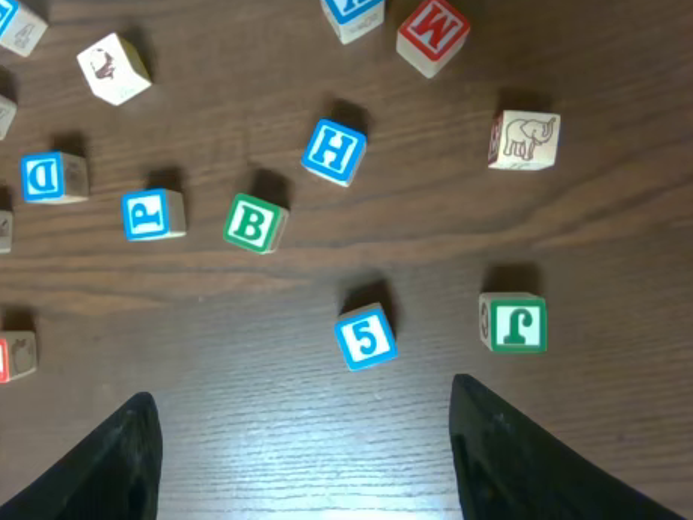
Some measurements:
(1) If I want the fingers aimed exactly at the blue-edged block at (336, 143), how do I shift them without going forward?
Solution: 26 mm to the right, 6 mm up
(2) Tell me the sideways distance I'd have to cover to line up with the green block at (256, 217).
Solution: 22 mm to the left
(3) How far does the TCP still need to travel forward to reach the level of the green block at (256, 217)?
Solution: 207 mm
(4) How far should I advance the hand so its fingertips are level with the blue-edged block at (336, 143)?
Solution: 217 mm
